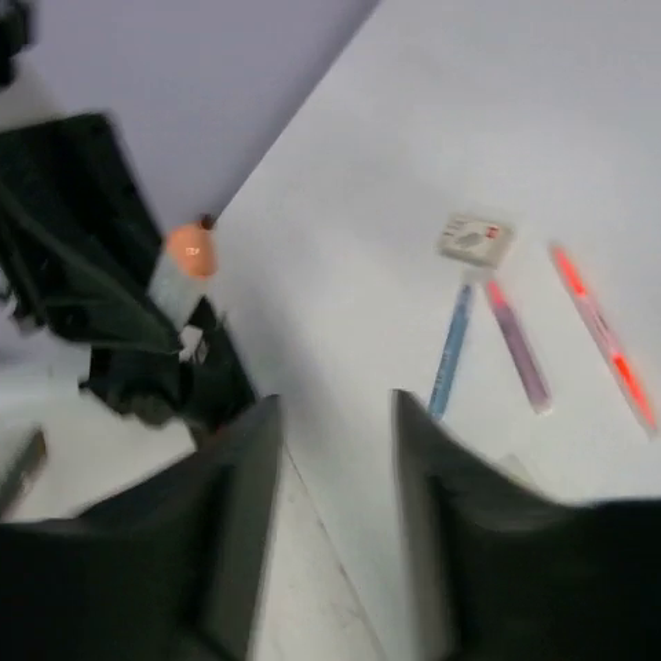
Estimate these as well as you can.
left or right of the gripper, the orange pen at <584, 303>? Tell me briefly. Relative to the gripper, the orange pen at <584, 303> is on the right.
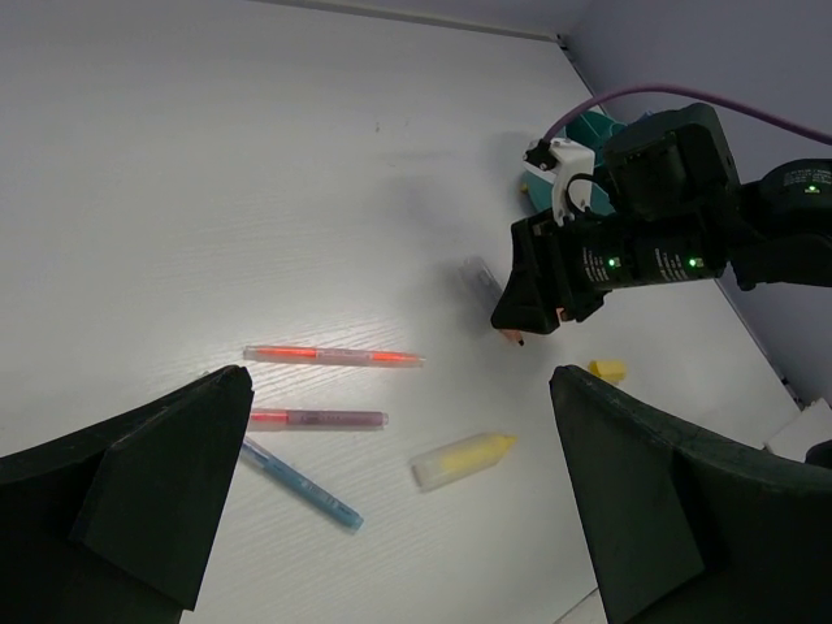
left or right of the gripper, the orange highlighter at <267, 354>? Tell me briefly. Relative to the gripper, the orange highlighter at <267, 354> is on the left.
